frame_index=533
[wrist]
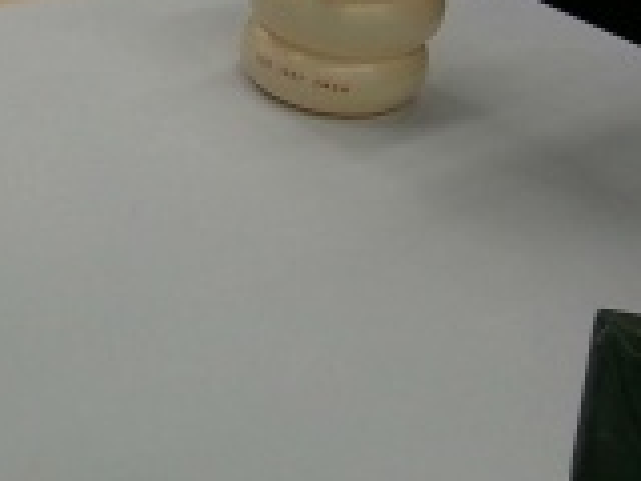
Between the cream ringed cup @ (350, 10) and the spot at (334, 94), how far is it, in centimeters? roughly 4.4 cm
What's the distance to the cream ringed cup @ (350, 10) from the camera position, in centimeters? 43.5 cm or so.
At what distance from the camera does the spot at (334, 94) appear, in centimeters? About 45.7 cm from the camera.
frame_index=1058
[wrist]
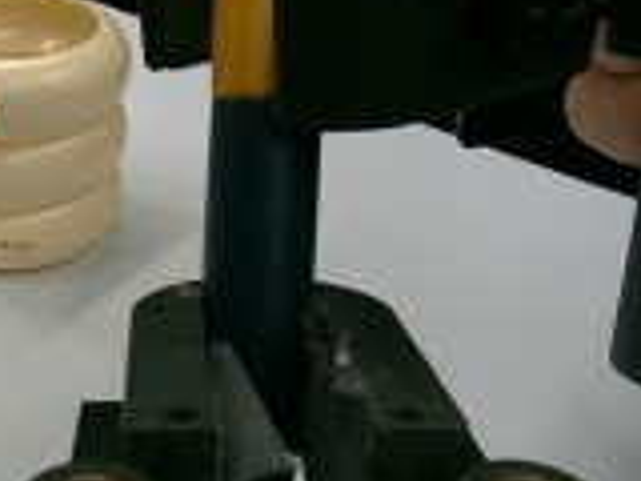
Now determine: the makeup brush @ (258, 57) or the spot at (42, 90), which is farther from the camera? I'd go with the spot at (42, 90).
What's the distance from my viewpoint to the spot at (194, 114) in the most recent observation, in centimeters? The depth is 52.7 cm.
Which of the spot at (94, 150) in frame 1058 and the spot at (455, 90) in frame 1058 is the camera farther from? The farther one is the spot at (94, 150) in frame 1058.
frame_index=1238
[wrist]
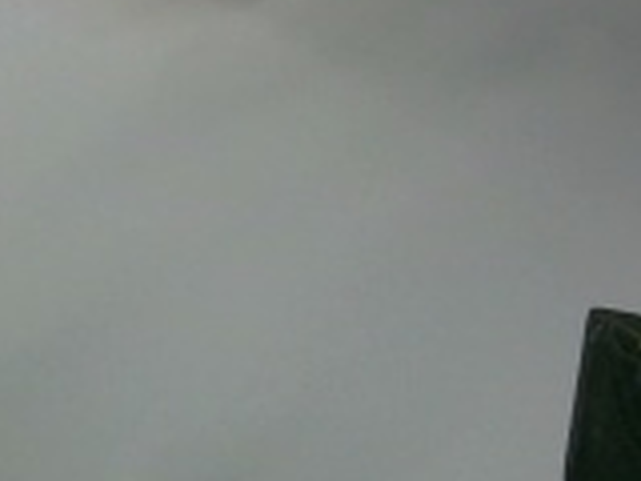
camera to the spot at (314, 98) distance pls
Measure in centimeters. That's 33.9 cm.
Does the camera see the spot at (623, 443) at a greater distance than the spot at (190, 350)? nope
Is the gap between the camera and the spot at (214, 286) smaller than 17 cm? nope
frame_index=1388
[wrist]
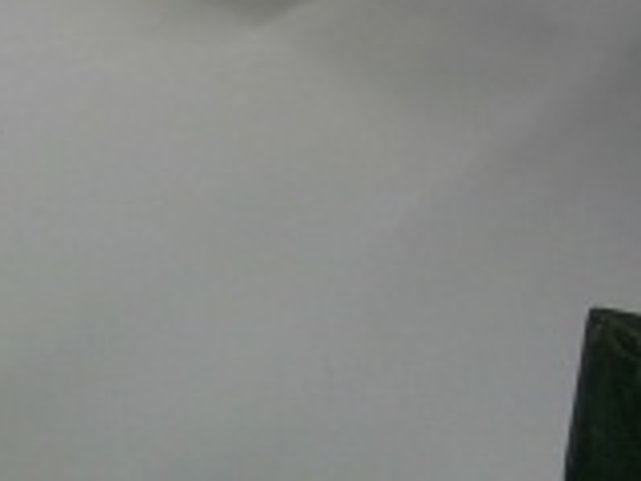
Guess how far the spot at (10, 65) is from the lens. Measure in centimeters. I'd estimate 33.9 cm.
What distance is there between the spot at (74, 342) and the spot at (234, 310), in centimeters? approx 5.1 cm
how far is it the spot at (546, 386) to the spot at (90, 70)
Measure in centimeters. It's about 20.9 cm.
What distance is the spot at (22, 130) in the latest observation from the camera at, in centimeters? Roughly 31.5 cm from the viewpoint.
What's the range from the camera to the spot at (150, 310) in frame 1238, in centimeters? That's 25.9 cm.
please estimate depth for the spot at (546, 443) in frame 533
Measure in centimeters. I'd estimate 30.7 cm.
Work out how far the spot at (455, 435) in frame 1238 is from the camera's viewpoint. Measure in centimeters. Maybe 24.6 cm.
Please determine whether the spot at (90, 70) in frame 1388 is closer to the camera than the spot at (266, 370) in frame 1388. nope
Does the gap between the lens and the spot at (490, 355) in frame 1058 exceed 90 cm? nope
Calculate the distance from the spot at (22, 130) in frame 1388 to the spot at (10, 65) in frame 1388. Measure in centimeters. ~4.0 cm
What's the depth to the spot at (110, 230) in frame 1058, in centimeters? Looks like 41.2 cm.
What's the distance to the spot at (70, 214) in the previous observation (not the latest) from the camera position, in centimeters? It's 28.1 cm away.
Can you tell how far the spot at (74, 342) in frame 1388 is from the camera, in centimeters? The camera is 25.4 cm from the spot at (74, 342) in frame 1388.
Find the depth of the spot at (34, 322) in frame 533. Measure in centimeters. Maybe 30.2 cm.
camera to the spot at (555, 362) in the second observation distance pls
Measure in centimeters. 39.5 cm from the camera.
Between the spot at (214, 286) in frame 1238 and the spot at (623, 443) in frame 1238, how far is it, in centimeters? About 19.0 cm, straight-line.
